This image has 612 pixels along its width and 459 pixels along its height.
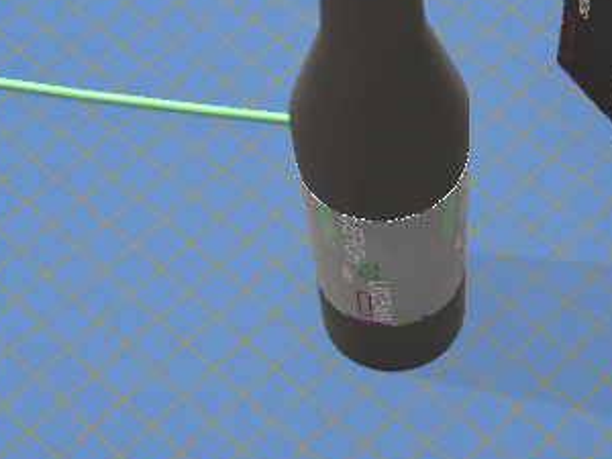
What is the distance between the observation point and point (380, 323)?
1.697ft

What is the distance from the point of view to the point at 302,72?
43.9 cm

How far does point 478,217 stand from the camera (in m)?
0.588

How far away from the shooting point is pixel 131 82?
2.113ft

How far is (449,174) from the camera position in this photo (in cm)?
45.0

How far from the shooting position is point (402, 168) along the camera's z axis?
17.07 inches
